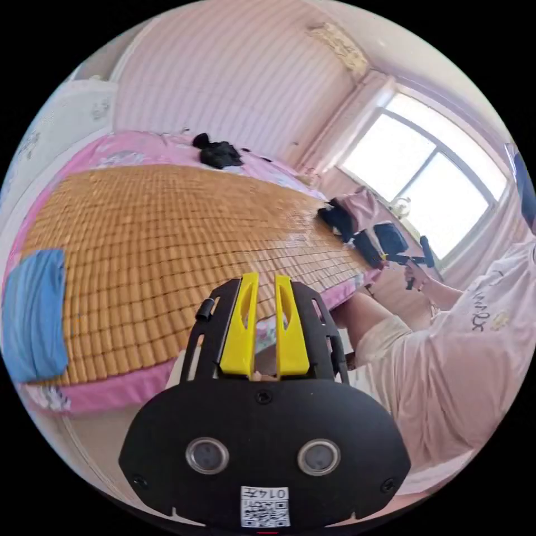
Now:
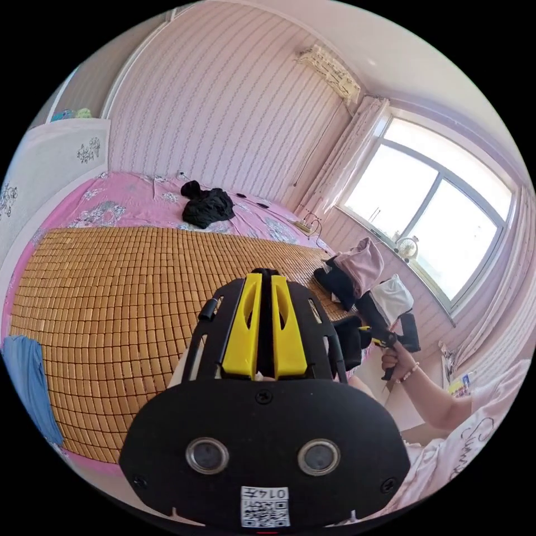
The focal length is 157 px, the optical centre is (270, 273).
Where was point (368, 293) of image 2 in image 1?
[364, 231]
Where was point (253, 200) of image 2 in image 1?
[257, 154]
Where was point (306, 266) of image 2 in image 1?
[310, 207]
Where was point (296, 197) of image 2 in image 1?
[297, 155]
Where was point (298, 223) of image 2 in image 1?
[299, 177]
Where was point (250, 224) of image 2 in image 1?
[258, 171]
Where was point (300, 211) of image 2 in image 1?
[300, 168]
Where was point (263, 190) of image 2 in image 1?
[266, 147]
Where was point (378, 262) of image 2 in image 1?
[373, 206]
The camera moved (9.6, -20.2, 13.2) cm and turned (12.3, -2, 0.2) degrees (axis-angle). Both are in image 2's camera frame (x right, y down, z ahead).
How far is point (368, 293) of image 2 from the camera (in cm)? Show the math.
Same point in image 1: (364, 231)
Lens distortion: too large to triangulate
Depth by eye: about 83.5 cm
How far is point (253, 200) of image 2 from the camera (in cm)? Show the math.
Same point in image 1: (257, 154)
Lens distortion: too large to triangulate
Depth by eye: about 165.8 cm
